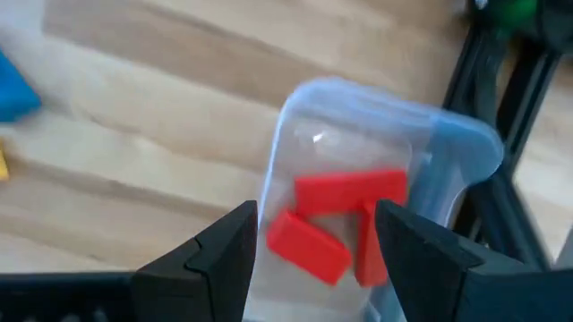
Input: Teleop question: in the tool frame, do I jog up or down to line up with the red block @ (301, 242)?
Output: down
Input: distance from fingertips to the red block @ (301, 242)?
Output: 4.4 inches
